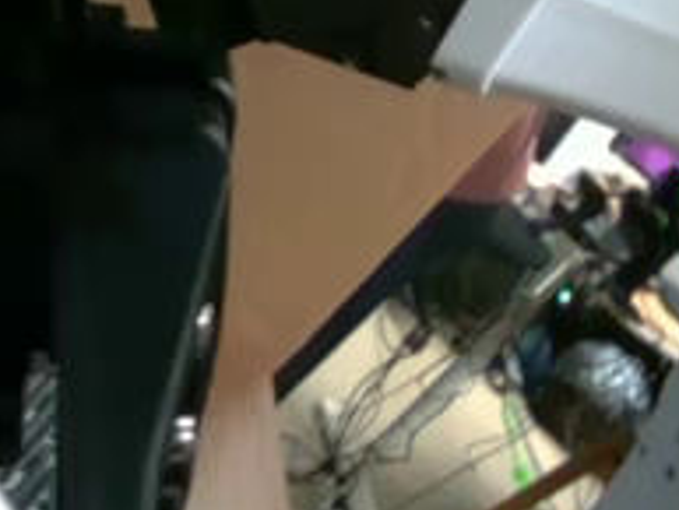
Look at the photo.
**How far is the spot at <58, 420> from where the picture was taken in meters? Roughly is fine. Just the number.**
0.12

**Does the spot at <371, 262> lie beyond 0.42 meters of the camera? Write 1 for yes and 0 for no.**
1

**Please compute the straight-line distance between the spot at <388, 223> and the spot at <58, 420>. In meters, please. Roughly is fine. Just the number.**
0.90

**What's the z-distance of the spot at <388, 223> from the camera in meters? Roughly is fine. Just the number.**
1.02

